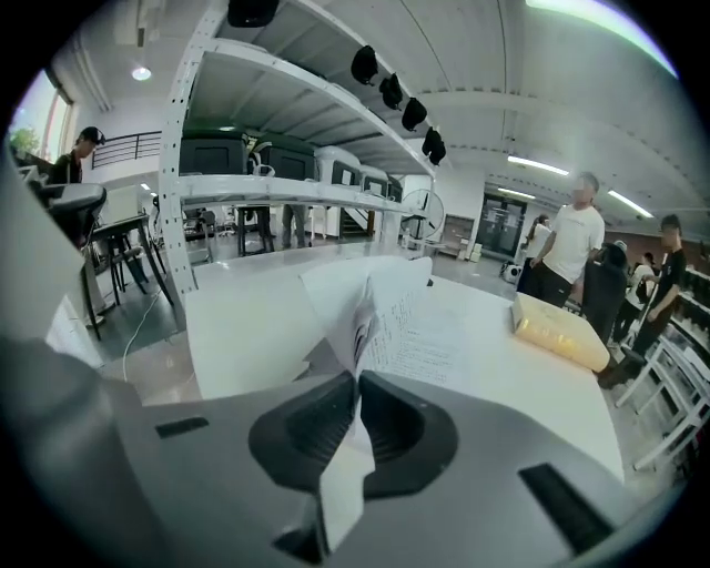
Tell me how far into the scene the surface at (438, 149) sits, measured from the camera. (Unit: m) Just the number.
1.241
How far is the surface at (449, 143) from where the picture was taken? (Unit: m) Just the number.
2.842
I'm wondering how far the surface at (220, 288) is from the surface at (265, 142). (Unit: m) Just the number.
0.612
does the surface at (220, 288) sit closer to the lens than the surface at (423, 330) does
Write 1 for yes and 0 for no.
0
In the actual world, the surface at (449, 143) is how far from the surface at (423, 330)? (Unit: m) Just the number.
4.678
